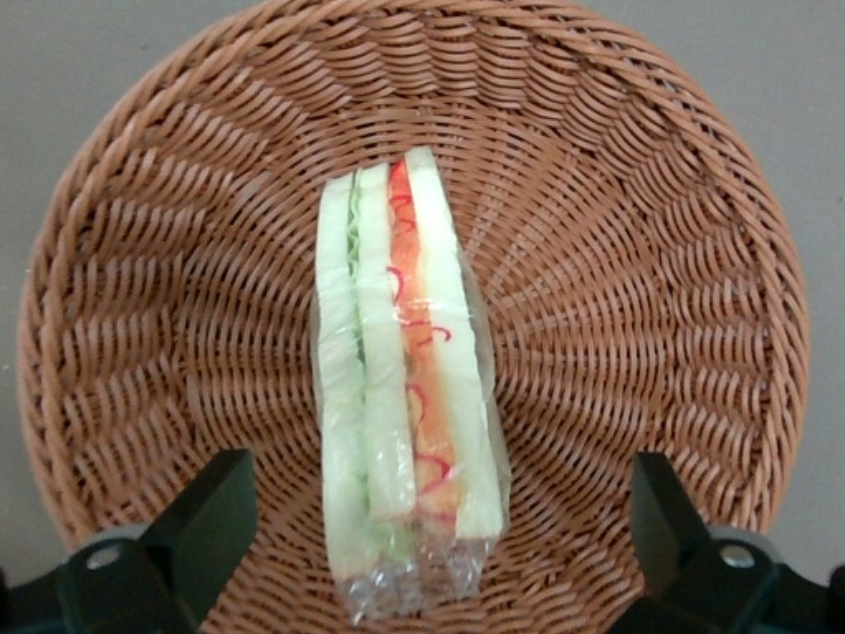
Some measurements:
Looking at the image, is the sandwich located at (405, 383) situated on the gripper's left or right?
Going by the photo, left.
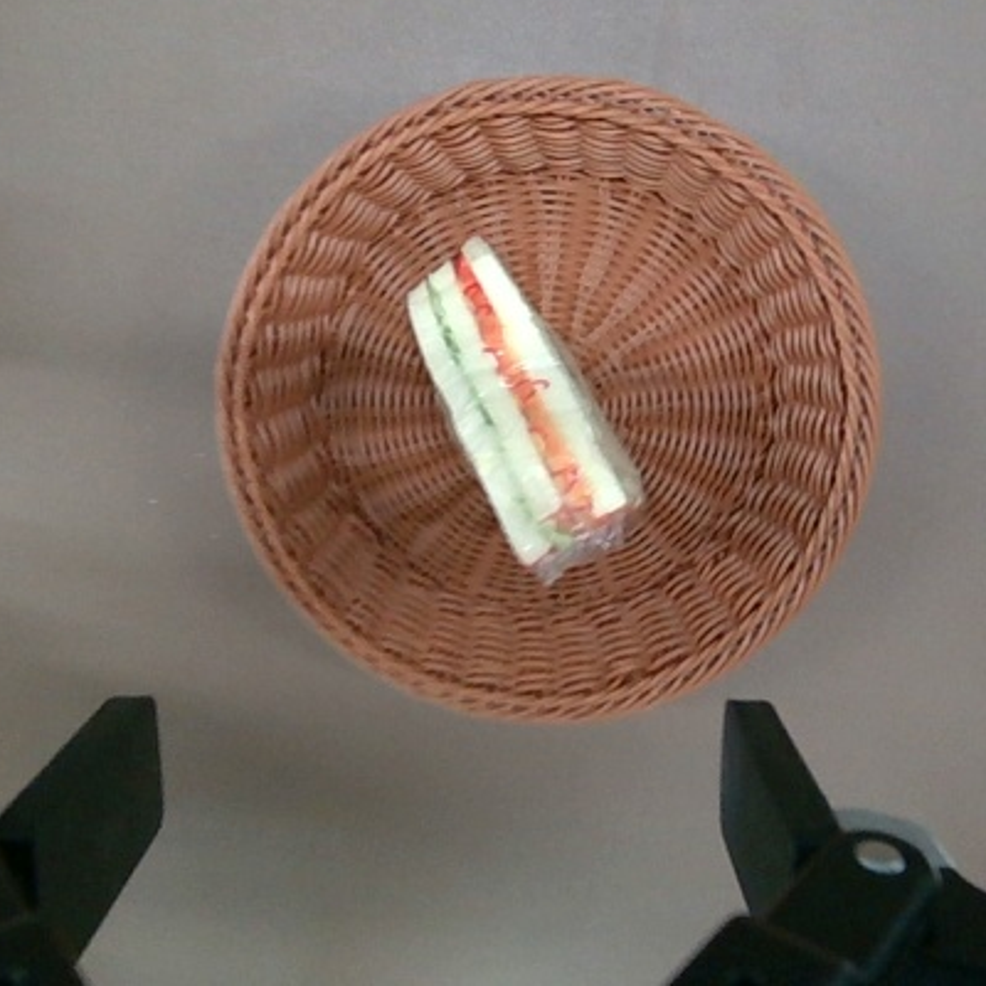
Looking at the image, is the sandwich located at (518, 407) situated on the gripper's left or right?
Going by the photo, right.
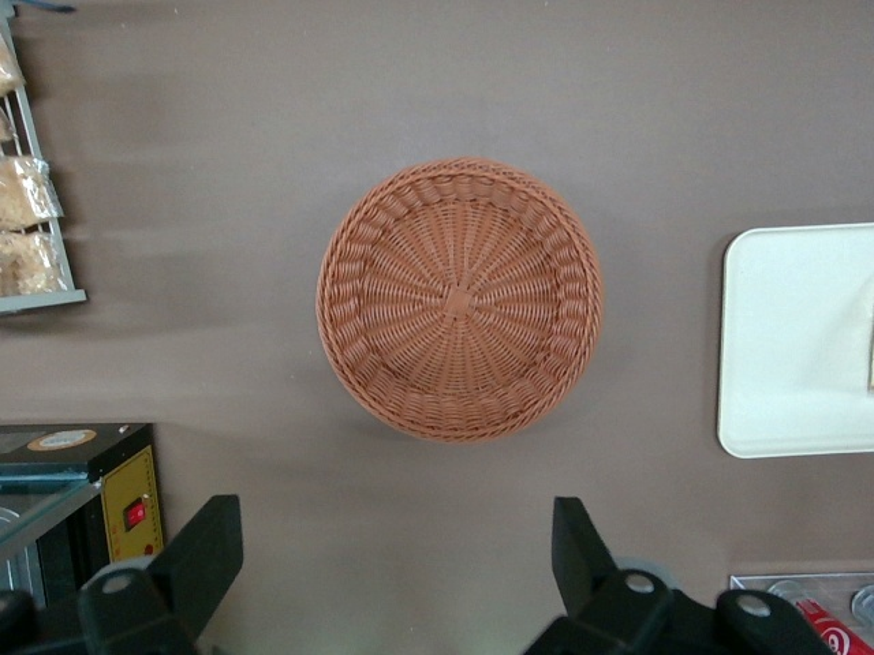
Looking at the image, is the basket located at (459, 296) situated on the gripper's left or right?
Going by the photo, right.
